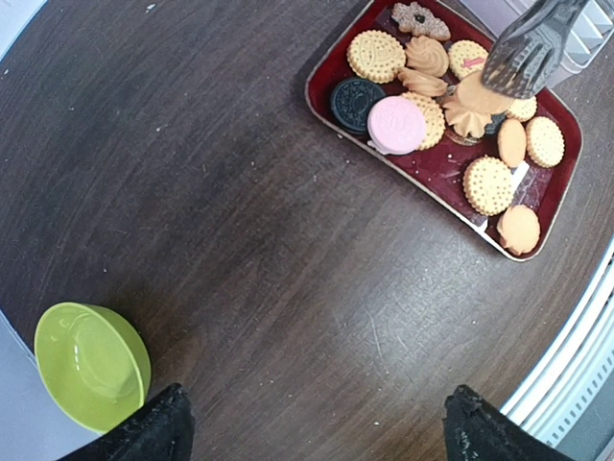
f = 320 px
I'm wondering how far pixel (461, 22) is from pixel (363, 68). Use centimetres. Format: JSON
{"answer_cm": 11.3}
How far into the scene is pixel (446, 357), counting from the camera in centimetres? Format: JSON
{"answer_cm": 25.3}
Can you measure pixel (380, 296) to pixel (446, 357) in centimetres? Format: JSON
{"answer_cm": 8.5}
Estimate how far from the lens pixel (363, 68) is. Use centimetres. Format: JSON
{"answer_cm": 22.8}
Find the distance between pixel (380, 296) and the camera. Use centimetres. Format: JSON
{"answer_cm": 24.9}
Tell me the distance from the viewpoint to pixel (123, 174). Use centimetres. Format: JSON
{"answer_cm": 24.1}
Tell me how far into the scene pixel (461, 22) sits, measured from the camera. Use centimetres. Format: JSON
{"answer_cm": 22.6}
